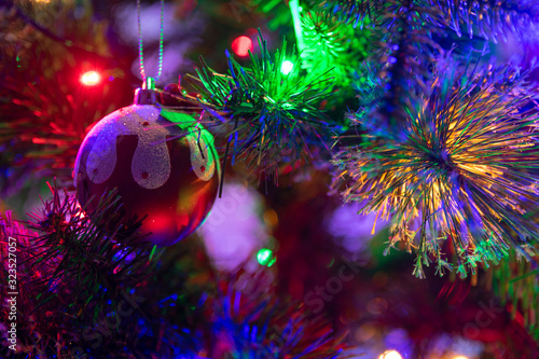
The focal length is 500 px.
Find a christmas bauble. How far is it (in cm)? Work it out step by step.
Location: (151, 169)
Edge pixels: (86, 136), (212, 202)
Span in the image = sqrt((212 - 86)^2 + (202 - 136)^2) = 142 px
True span: about 6.0 cm
Distance = focal length * true span / span in the image = 500 * 6.0 / 142 = 21.1 cm
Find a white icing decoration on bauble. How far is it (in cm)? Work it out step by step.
Location: (144, 151)
Edge pixels: (88, 136), (167, 150)
Span in the image = sqrt((167 - 88)^2 + (150 - 136)^2) = 80 px
True span: about 3.3 cm
Distance = focal length * true span / span in the image = 500 * 3.3 / 80 = 20.6 cm
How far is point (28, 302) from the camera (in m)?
0.208
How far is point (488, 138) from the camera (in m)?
0.178
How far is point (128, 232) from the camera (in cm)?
20.7
